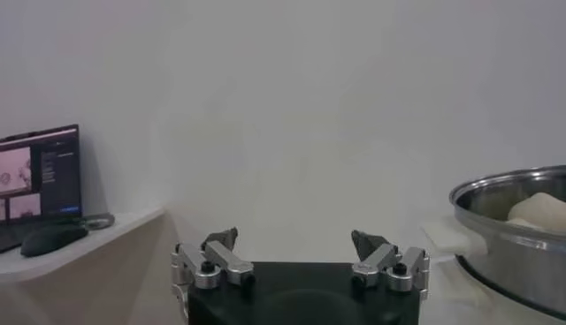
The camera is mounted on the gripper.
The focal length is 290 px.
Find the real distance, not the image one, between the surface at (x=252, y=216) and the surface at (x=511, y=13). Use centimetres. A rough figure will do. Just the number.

72

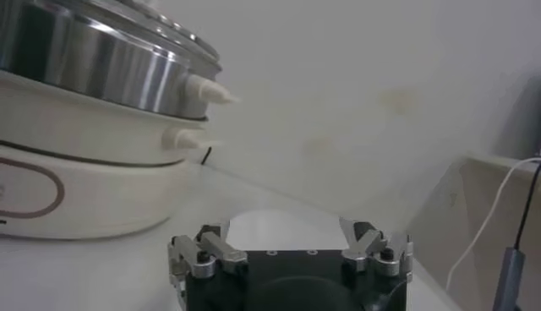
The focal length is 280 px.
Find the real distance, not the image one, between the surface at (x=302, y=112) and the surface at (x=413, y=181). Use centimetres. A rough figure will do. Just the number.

33

